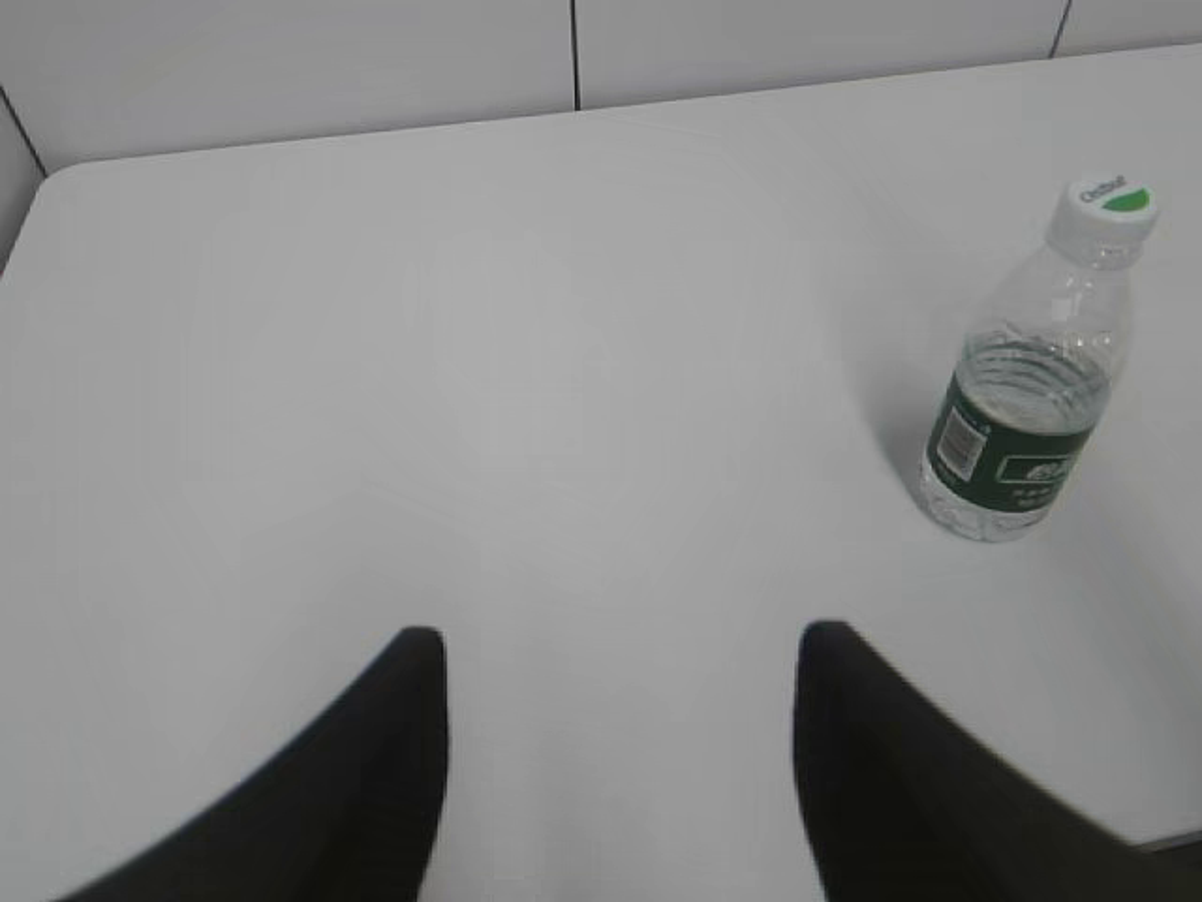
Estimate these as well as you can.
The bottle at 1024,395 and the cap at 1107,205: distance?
8 centimeters

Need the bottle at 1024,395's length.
16 centimeters

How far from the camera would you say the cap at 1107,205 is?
34 centimeters

